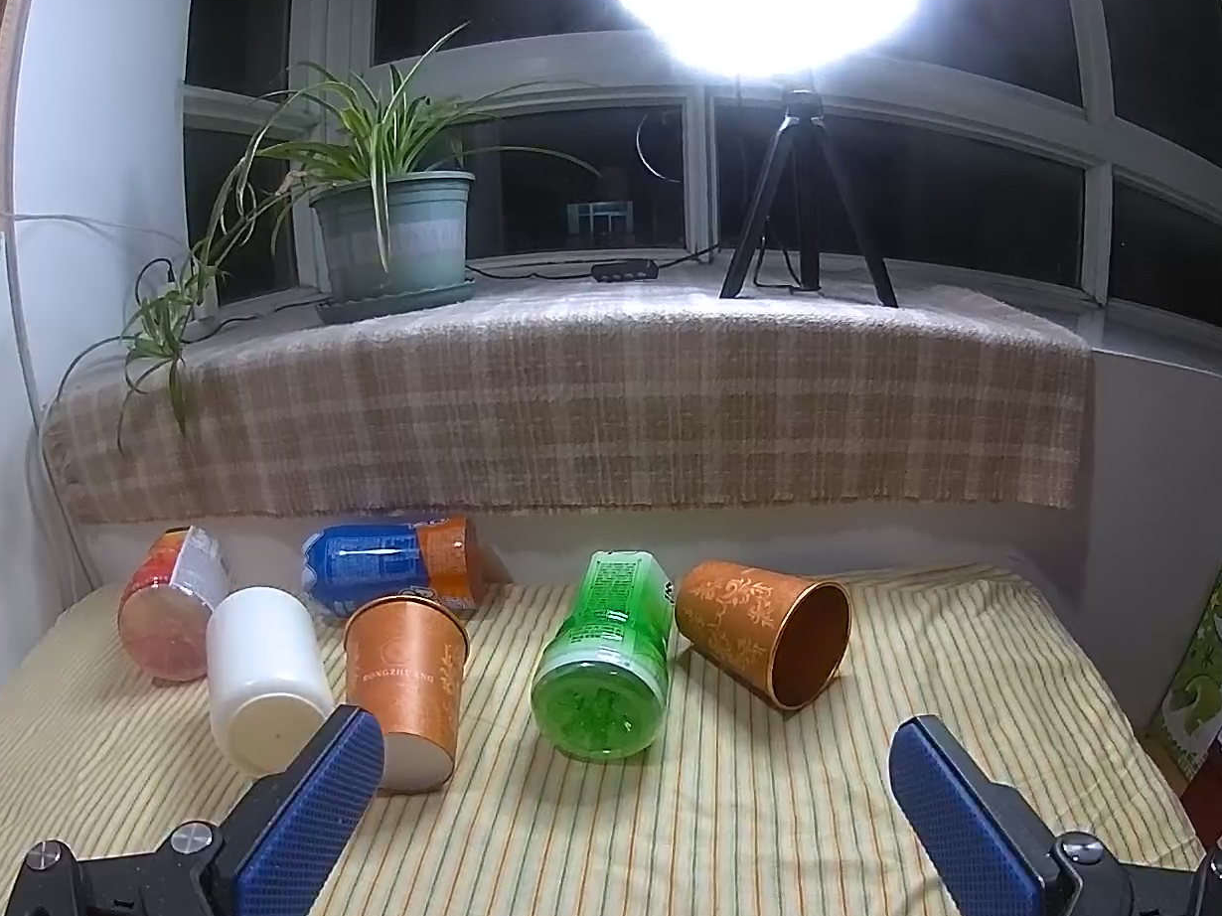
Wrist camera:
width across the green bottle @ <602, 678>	0.058 meters
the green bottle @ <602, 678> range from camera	0.271 meters
